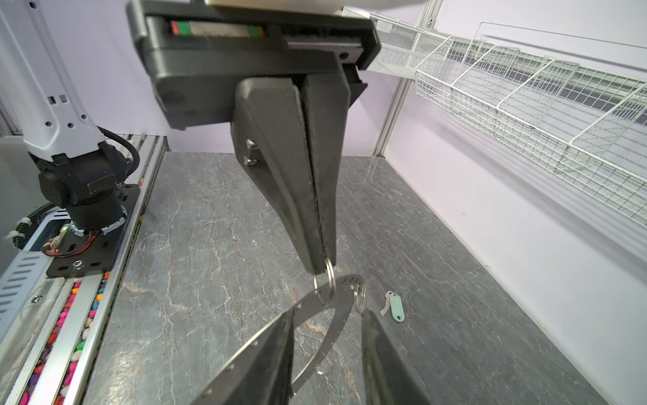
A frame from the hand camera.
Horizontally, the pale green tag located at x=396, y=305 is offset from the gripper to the right.
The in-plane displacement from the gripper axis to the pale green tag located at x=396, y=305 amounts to 5 in right and 10 in down.
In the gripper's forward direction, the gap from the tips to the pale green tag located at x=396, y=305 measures 9 in.
